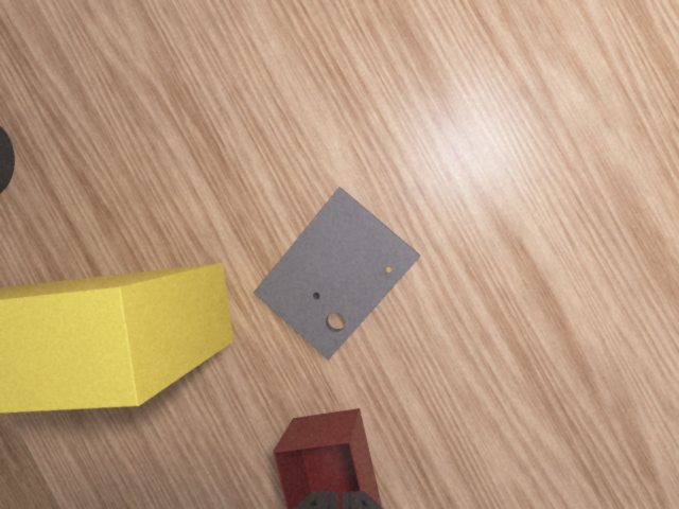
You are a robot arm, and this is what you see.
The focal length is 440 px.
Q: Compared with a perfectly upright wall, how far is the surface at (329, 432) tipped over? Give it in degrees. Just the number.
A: 0
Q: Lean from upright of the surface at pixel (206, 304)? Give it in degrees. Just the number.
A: 0
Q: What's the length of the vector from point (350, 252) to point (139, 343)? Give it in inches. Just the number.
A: 7.4
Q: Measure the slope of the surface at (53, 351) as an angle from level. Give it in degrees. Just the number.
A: 0
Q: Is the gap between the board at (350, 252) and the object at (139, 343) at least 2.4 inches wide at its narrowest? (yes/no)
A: No.
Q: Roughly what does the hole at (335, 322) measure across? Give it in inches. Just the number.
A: 0.7
